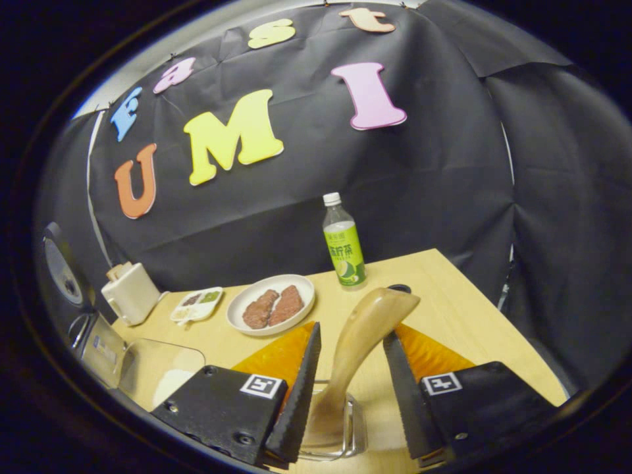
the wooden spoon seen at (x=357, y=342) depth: 101 mm
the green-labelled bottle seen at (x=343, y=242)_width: 58 mm
